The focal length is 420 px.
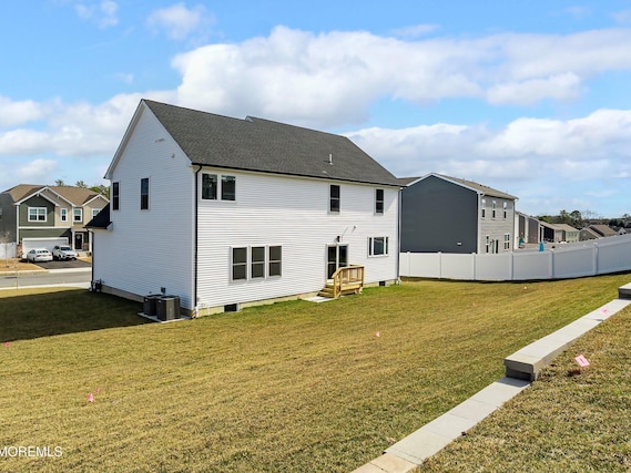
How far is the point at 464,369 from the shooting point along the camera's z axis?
6.73m

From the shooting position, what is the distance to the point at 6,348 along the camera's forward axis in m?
11.3

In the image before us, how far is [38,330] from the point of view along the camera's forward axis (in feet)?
44.4

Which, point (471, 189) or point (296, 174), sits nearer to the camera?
point (296, 174)

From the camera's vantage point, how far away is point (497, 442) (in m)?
4.14

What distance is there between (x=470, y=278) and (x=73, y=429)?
79.1 ft

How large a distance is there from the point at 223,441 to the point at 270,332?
7.77m

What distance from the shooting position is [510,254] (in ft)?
81.0

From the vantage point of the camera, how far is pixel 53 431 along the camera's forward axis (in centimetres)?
576

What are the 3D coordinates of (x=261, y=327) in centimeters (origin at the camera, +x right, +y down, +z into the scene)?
(-179, 299, 1370)

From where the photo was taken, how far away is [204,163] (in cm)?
1528

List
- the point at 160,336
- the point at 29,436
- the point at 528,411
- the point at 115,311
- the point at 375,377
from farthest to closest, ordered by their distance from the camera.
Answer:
the point at 115,311, the point at 160,336, the point at 375,377, the point at 29,436, the point at 528,411

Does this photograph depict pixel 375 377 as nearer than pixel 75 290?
Yes

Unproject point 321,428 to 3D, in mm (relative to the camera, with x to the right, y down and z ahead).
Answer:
(65, 2326, 5065)

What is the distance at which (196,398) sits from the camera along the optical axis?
22.4 feet

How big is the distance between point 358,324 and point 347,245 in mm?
7793

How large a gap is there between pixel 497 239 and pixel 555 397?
34136 mm

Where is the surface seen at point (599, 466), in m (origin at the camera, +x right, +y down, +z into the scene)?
(2.45, 1.99, 3.66)

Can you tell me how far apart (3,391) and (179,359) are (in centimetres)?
345

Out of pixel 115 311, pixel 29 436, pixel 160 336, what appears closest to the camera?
pixel 29 436

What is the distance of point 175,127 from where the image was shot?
16840mm

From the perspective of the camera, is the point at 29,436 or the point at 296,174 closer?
the point at 29,436

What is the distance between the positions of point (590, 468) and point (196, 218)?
13.7m
